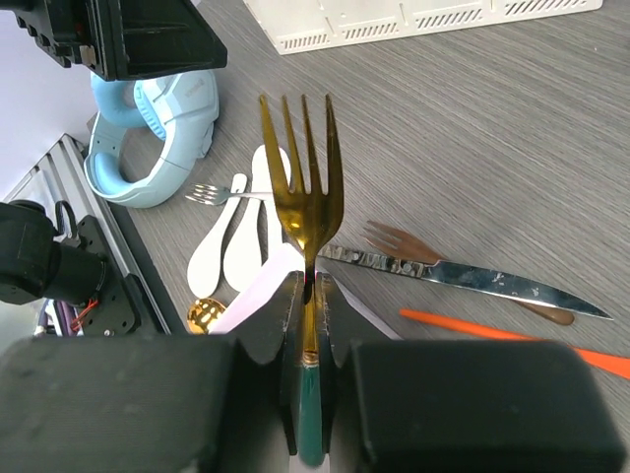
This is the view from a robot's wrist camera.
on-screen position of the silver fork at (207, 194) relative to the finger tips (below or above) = above
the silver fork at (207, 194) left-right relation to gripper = left
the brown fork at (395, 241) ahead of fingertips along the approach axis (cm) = 12.1
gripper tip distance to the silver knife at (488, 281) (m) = 0.178
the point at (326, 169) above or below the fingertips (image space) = above
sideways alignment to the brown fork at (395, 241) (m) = 0.068 to the right
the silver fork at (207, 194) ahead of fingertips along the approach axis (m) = 0.236
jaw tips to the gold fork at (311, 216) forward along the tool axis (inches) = 0.4
